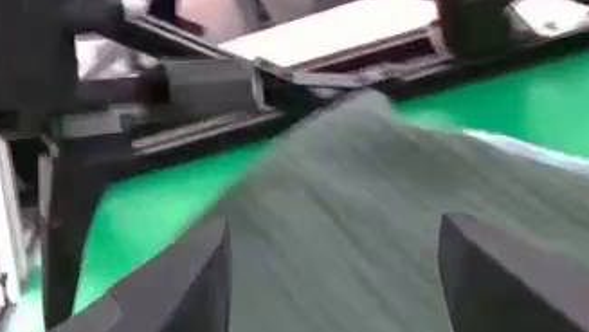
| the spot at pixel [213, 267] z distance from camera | 0.086 metres |
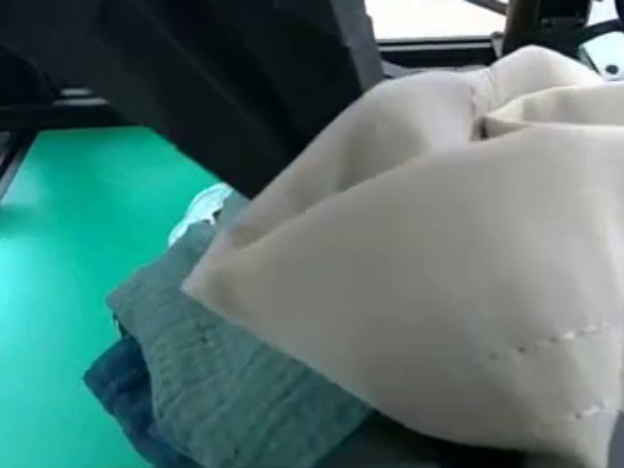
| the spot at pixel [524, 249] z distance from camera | 0.063 metres |
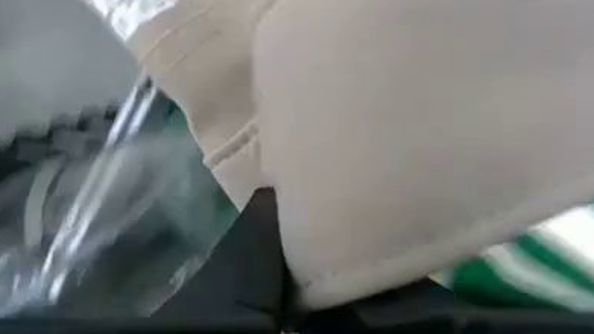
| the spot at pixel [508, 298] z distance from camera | 0.247 metres |
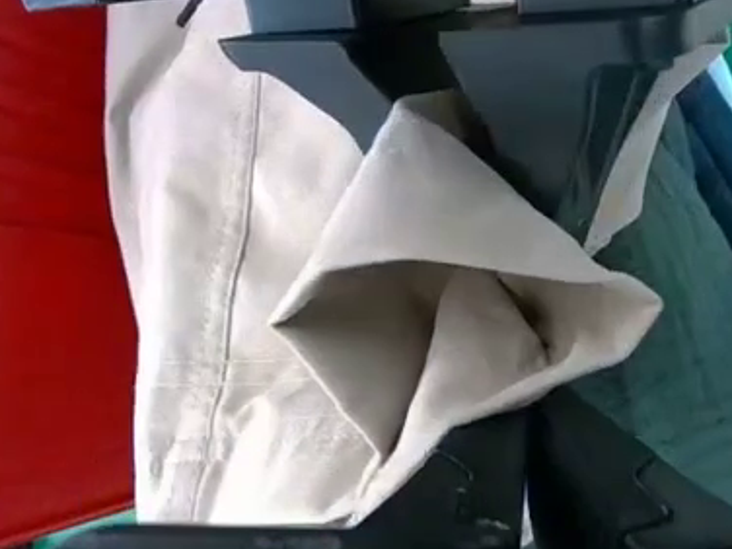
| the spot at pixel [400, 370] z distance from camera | 0.113 metres |
